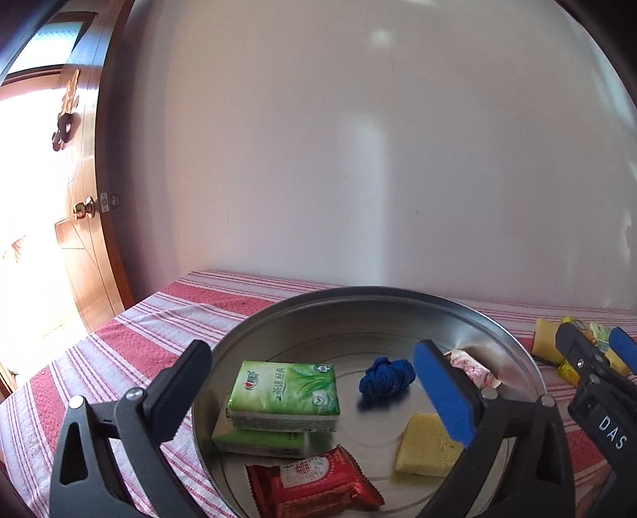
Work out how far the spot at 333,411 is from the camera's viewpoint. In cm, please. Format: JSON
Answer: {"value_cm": 12.8}
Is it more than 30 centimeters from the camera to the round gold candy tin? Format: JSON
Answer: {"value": null}
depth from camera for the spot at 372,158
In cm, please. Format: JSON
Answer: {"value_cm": 33.2}
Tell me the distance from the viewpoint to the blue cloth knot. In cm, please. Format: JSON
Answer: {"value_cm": 18.3}
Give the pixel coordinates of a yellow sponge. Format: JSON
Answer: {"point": [426, 446]}
